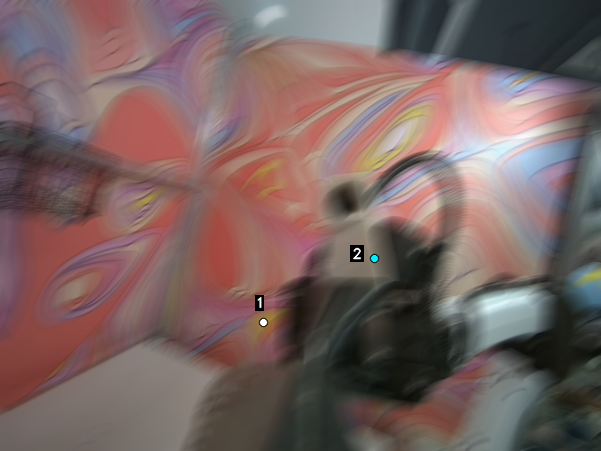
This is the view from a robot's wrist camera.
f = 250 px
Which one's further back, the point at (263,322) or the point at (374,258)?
the point at (263,322)

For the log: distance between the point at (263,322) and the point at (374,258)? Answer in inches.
around 26.1in

